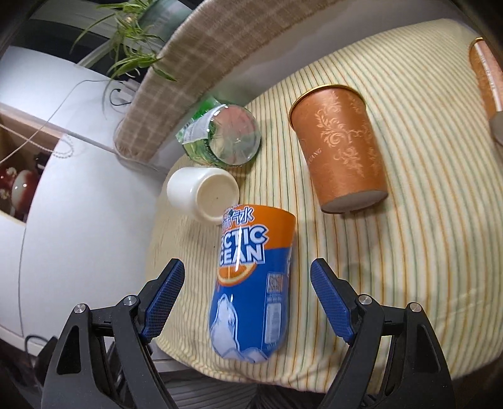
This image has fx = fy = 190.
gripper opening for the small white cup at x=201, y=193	6.2 centimetres
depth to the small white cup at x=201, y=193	21.0 centimetres
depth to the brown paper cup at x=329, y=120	11.3 centimetres
